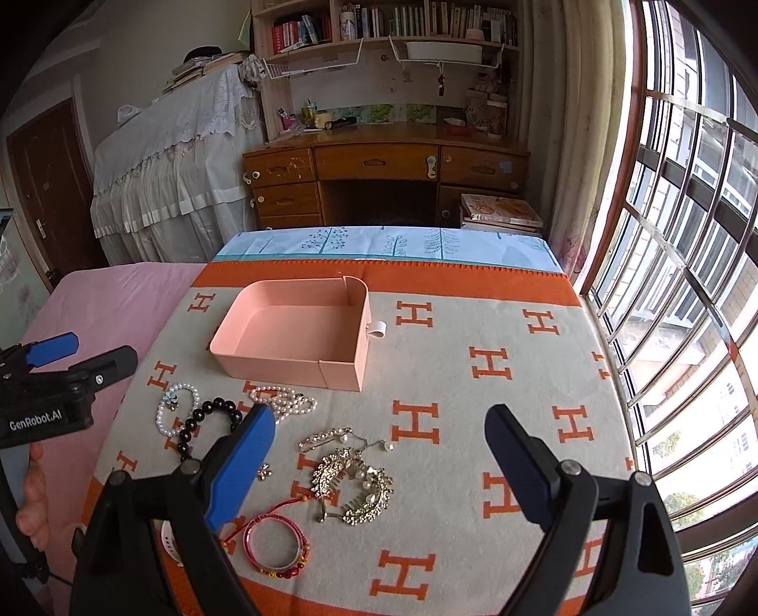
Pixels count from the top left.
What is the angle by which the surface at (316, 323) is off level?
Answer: about 1 deg
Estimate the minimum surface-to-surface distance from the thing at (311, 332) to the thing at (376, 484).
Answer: about 0.041 m
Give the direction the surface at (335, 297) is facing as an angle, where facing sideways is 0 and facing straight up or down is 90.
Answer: about 4 deg
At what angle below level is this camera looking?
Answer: about 44 deg
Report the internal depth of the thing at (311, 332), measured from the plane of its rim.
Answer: about 0.046 m
